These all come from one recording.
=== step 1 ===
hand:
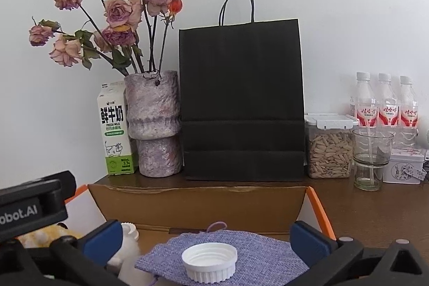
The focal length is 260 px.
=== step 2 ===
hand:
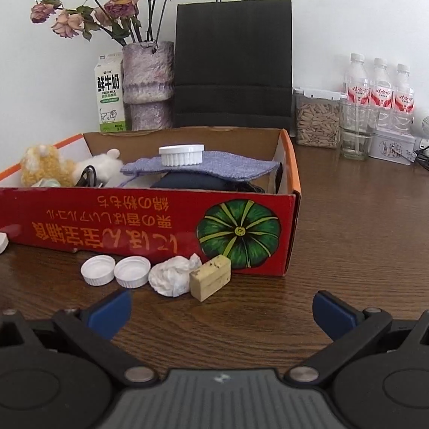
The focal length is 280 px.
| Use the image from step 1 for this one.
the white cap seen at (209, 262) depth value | 18.0cm |
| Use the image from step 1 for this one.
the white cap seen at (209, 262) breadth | 3.8cm |
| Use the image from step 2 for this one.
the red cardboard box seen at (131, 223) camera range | 20.9cm |
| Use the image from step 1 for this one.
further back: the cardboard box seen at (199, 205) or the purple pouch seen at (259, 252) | the cardboard box |
